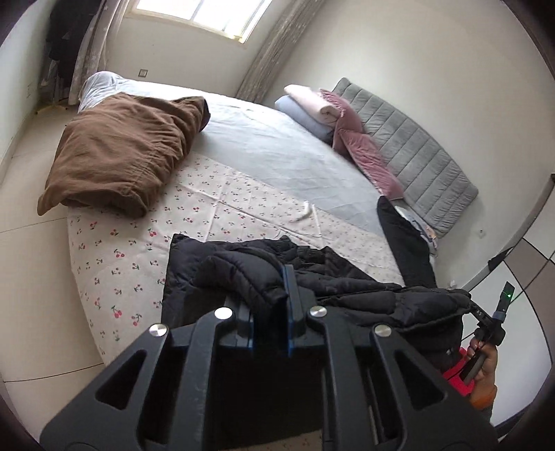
Q: Are the camera and the surface at (265,190) less than 30 centimetres apart?
a) No
b) Yes
A: a
Q: How far away from the viewer does the surface at (164,253) sit?
a) 47.5 centimetres
b) 28.2 centimetres
c) 16.7 centimetres
A: b
Q: How much distance separates the camera from the surface at (356,157)?
a) 143.9 centimetres
b) 205.3 centimetres
c) 418.0 centimetres
d) 292.9 centimetres
A: a
Q: Now find how far the surface at (164,253) is from the surface at (221,48).
a) 417.2 centimetres
b) 112.7 centimetres
c) 216.8 centimetres
A: c
Q: So how far away from us is the surface at (203,156) in this picture?
a) 55.8 centimetres
b) 25.4 centimetres
A: a
Q: Tell me the distance between the camera and the surface at (339,156).
a) 353.2 centimetres
b) 142.1 centimetres
c) 224.0 centimetres
A: b
Q: Looking at this photo, what's the depth of the surface at (101,244)?
a) 23.1 centimetres
b) 6.1 centimetres
c) 3.1 centimetres
d) 11.8 centimetres
A: a
